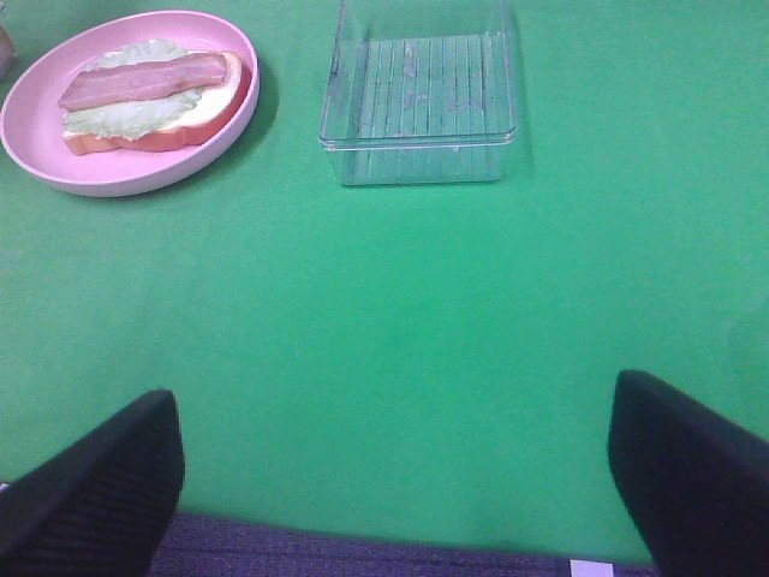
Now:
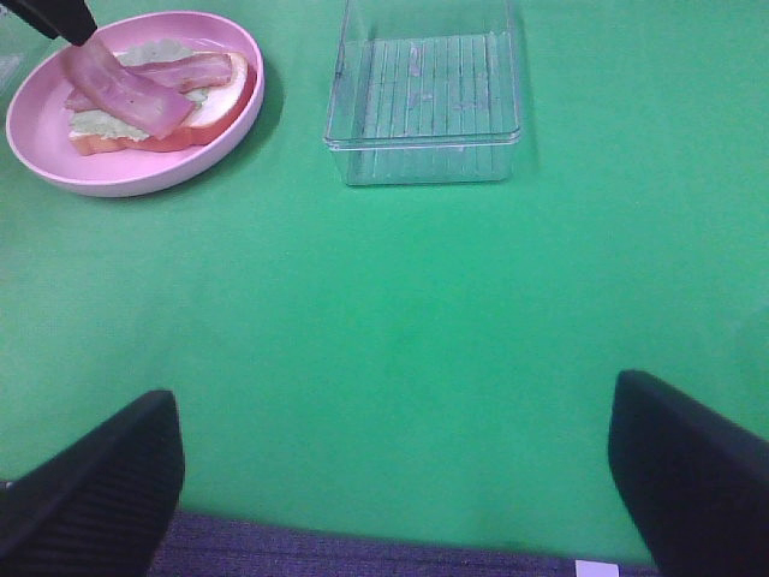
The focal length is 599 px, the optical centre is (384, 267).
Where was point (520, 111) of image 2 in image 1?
[516, 111]
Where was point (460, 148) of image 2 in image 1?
[455, 148]
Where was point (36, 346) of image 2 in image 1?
[29, 347]
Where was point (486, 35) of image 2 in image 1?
[480, 35]
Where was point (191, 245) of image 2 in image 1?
[185, 245]
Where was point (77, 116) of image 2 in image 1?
[71, 115]
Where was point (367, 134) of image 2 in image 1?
[362, 134]
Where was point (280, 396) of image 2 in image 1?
[275, 396]
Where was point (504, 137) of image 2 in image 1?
[498, 137]
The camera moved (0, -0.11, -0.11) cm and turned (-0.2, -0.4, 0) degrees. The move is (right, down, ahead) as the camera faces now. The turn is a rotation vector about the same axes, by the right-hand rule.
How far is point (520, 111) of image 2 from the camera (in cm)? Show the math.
Same point in image 1: (516, 111)
Lens distortion: small
Corrected for the turn = (516, 111) rotated by (0.2, 0.4, 0) degrees = (521, 109)
Disparity in y = 109 - 111 = -2 px, too small to triangulate
Depth: about 45.1 cm
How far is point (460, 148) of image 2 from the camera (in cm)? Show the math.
Same point in image 1: (455, 148)
Lens distortion: small
Corrected for the turn = (455, 148) rotated by (0.2, 0.4, 0) degrees = (459, 146)
Disparity in y = 146 - 148 = -2 px, too small to triangulate
Depth: about 40.4 cm
